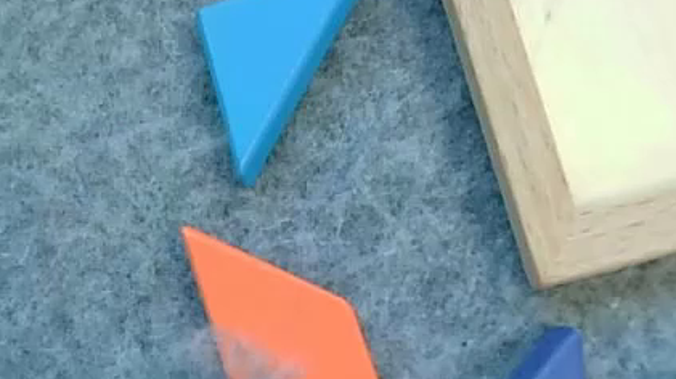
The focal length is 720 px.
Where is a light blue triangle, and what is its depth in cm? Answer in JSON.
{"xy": [267, 39], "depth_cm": 13.4}
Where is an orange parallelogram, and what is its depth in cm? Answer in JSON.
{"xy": [273, 317], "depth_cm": 12.8}
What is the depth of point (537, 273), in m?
0.125
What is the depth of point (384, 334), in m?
0.134
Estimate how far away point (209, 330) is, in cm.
13.3
